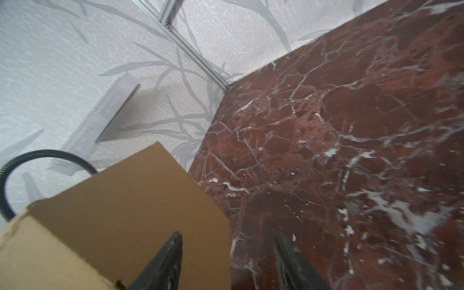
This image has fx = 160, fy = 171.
the cardboard at (116, 215) horizontal side vs hand = left
lens-to-cardboard at (116, 215) distance = 4 inches
